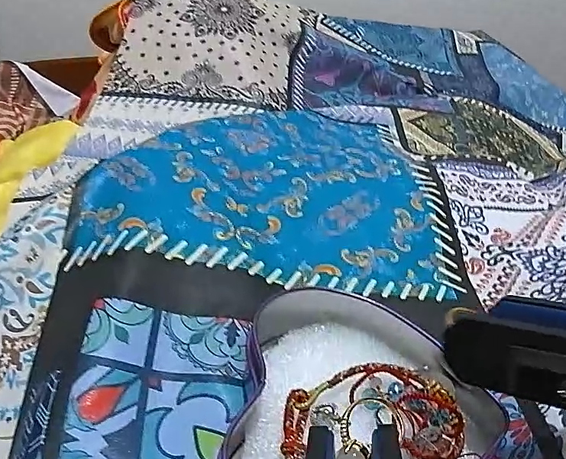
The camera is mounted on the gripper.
1. What's the depth of pixel 432,53 in this frame?
76.6 centimetres
2. How far back from pixel 430,281 is pixel 390,109 along the optical axis?
22.9 centimetres
3. Which of these is closer to the viewer: pixel 118,39 or pixel 487,292?
pixel 487,292
4. I'd like to know the distance between pixel 432,53 and pixel 390,109.
37.2 centimetres
5. Estimate the camera's range to pixel 112,20.
61.3 centimetres
